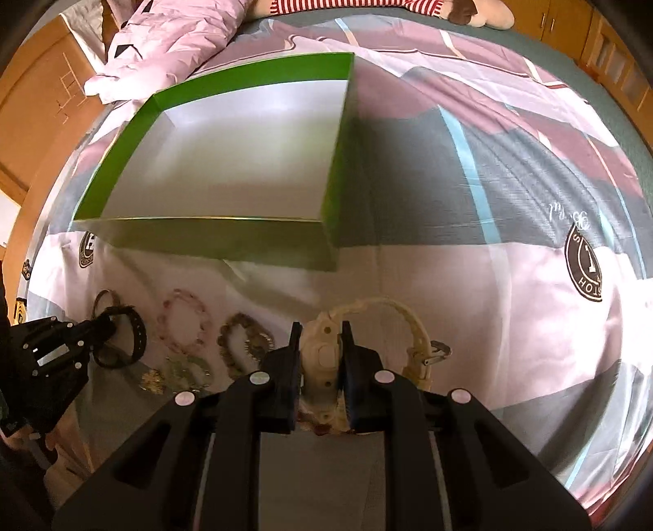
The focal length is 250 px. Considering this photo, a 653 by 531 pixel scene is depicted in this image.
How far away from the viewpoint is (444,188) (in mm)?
196

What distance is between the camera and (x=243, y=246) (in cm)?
16.0

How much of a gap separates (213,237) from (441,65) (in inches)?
16.81

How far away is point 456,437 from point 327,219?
0.109 metres

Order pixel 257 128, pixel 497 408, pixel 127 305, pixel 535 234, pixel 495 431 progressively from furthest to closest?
pixel 257 128 → pixel 127 305 → pixel 535 234 → pixel 497 408 → pixel 495 431

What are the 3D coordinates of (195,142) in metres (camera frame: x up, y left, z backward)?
(0.159, 0.163, -0.265)

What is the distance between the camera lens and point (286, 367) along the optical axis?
0.269 ft

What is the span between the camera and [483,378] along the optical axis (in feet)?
0.459

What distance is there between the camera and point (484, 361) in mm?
144

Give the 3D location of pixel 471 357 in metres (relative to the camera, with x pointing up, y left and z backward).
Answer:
(-0.064, -0.106, -0.147)

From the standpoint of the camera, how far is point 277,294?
0.600 feet

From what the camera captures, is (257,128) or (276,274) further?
(257,128)

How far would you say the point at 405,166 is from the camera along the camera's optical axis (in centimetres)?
20.8

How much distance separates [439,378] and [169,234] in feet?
0.706

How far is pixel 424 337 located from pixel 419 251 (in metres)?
0.088

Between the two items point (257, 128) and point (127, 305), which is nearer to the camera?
point (127, 305)

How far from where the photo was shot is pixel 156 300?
19.6 centimetres
